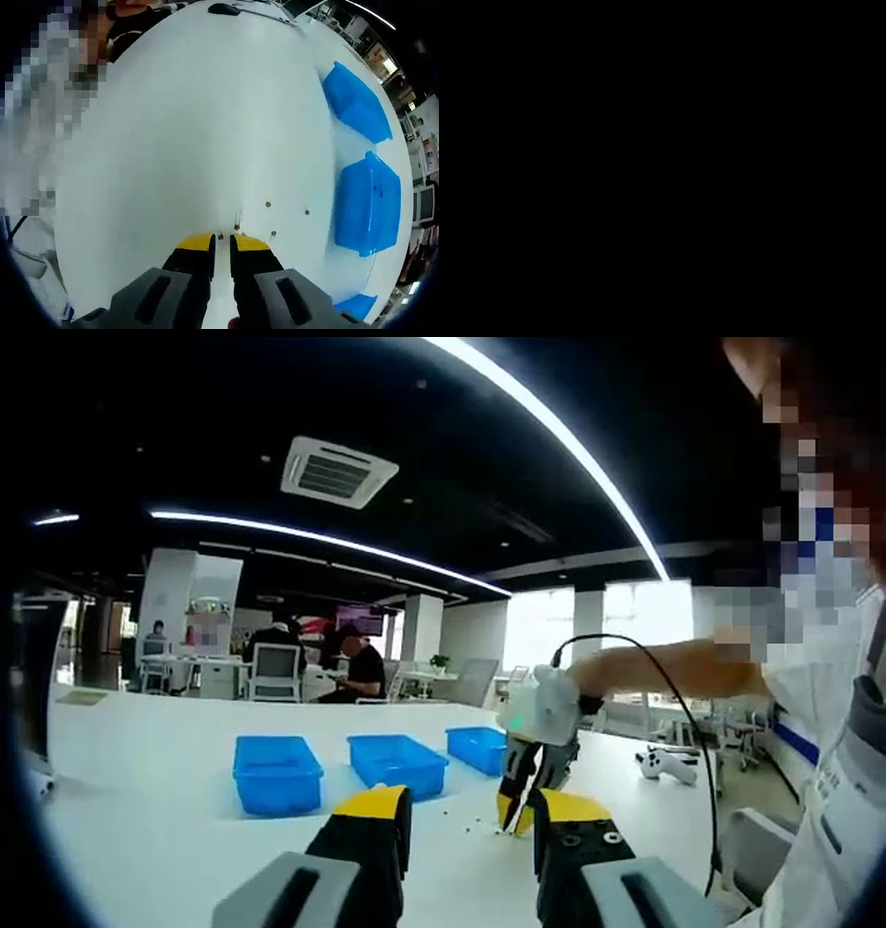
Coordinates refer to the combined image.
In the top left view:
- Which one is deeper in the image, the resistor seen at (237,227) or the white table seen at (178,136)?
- the white table
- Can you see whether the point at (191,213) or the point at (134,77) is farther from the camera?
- the point at (134,77)
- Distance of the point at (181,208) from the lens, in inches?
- 5.2 in
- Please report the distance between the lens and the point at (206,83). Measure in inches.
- 6.9 in
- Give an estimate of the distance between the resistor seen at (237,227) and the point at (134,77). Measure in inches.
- 9.9 in
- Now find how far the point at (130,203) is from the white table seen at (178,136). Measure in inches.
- 3.5 in
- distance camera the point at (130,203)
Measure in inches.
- 5.1 in
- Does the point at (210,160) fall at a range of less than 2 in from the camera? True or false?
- false
